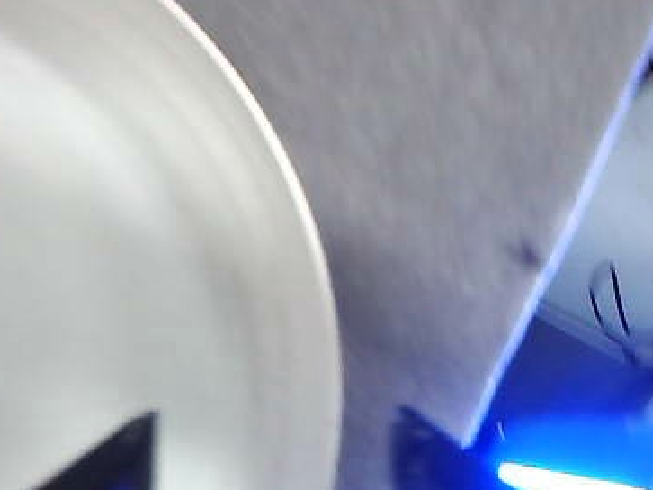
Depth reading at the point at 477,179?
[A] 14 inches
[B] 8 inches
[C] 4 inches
[B]
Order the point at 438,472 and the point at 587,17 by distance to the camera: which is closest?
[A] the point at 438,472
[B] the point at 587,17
[A]
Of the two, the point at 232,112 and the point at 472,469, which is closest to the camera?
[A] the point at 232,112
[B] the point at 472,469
[B]
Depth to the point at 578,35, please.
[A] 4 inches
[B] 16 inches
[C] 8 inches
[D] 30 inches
[C]
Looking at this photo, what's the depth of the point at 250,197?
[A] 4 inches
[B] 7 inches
[B]
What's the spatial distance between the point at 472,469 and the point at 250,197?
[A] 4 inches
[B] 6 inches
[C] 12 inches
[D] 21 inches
[A]
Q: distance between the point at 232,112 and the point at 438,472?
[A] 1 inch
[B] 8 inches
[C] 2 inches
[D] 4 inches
[D]
